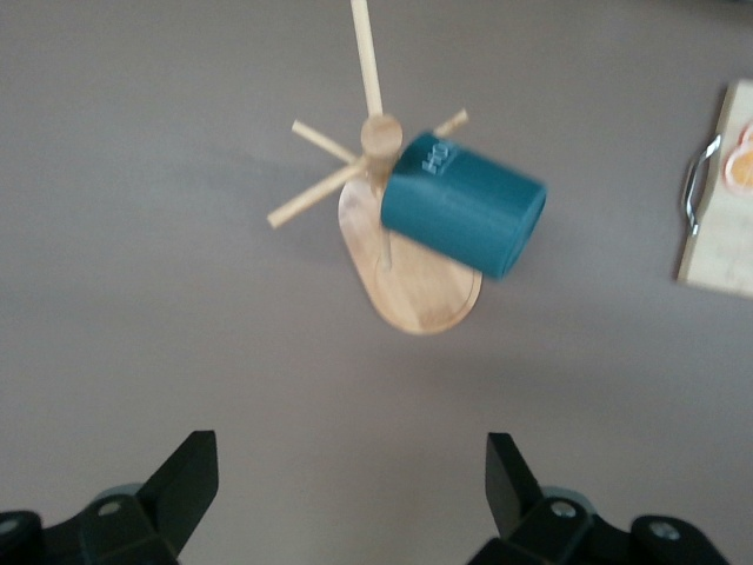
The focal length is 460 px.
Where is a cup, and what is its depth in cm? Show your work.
Position in the image: (466, 220)
Edges: (438, 253), (483, 157)
Size in pixels = √((483 - 438)² + (253 - 157)²) = 106 px
True size ≈ 7.2 cm
Depth = focal length · true size / size in pixels = 460 · 7.2 / 106 = 31.2 cm
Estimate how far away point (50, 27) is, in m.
0.531
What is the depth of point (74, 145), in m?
0.544
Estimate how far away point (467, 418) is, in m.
0.580
